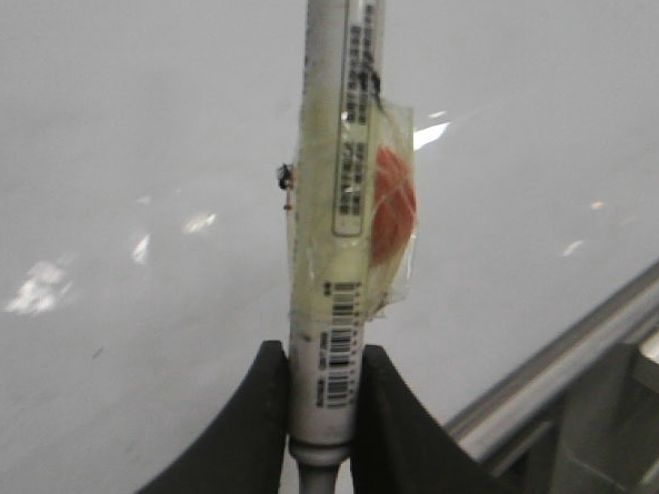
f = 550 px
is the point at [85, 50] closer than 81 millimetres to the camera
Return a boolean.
False
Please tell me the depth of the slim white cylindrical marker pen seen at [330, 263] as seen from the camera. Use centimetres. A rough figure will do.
I'd say 10 centimetres.
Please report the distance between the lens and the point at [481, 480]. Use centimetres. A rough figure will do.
Roughly 7 centimetres from the viewpoint.
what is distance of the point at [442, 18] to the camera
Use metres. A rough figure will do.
Depth: 0.23 metres.
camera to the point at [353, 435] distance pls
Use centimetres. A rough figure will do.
10 centimetres from the camera.
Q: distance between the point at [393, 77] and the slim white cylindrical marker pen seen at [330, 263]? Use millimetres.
137 millimetres or so.
